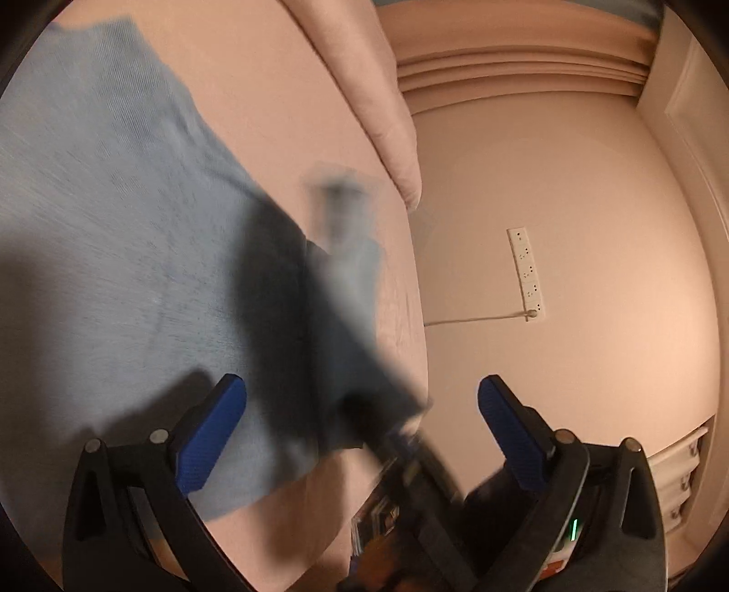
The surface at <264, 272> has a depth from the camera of 17.8 centimetres.
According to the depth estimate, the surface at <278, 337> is 18.1 centimetres from the camera.
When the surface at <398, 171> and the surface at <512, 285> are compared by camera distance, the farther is the surface at <512, 285>.
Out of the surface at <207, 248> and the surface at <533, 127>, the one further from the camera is the surface at <533, 127>.
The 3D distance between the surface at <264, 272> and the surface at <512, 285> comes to 111.2 centimetres.
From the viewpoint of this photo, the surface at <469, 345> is 107.8 centimetres away.
